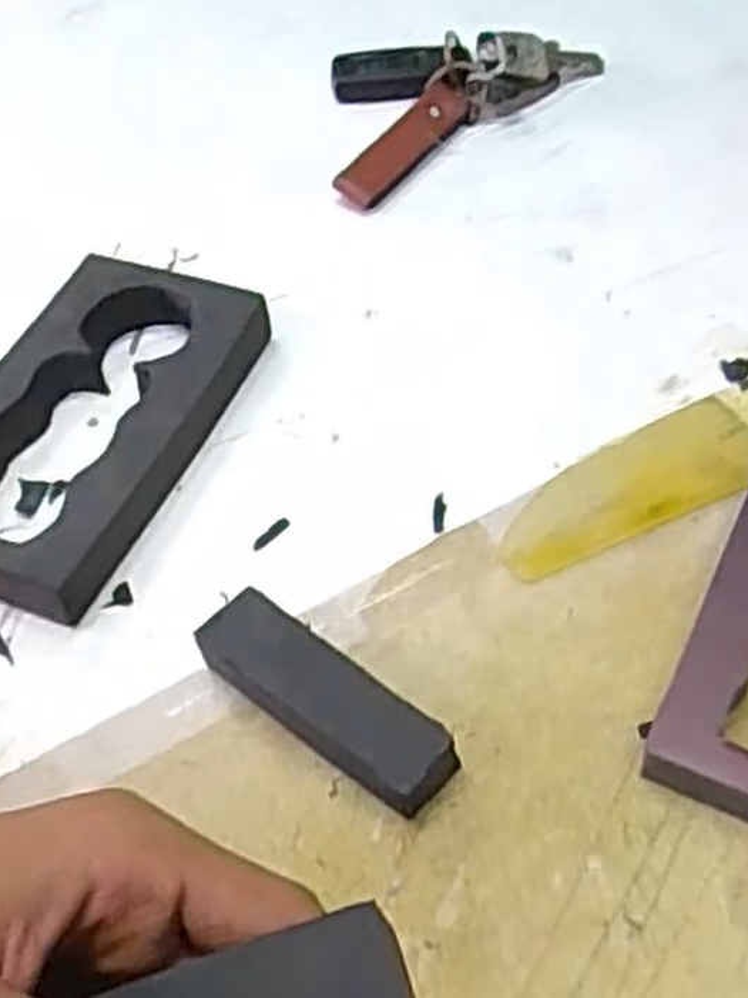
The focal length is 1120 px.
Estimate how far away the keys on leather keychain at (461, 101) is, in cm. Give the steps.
Edges: (341, 198), (592, 52)
Real span ≈ 13.6 cm
Span in the image = √((592 − 341)² + (198 − 52)²) = 290 px
Distance = focal length × real span ÷ span in the image = 1120 × 13.6 ÷ 290 = 52.5 cm
